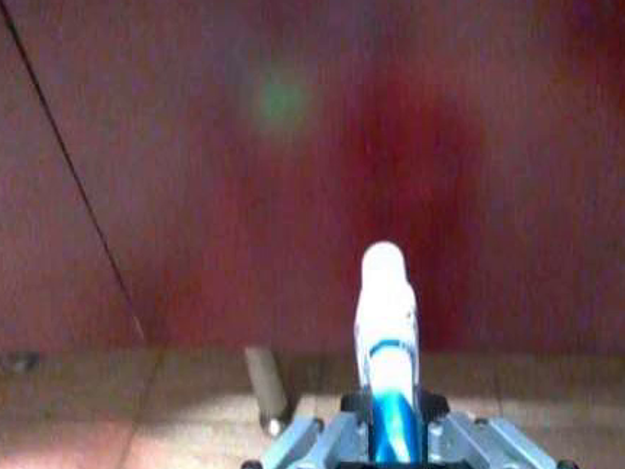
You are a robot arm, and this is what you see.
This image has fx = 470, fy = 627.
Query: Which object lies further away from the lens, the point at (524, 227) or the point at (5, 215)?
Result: point at (5, 215)
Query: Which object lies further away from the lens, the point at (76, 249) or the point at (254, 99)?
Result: point at (76, 249)
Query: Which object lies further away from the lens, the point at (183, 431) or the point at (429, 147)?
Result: point at (183, 431)
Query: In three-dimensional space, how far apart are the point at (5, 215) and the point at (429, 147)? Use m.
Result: 0.46
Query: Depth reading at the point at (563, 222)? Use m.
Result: 0.45
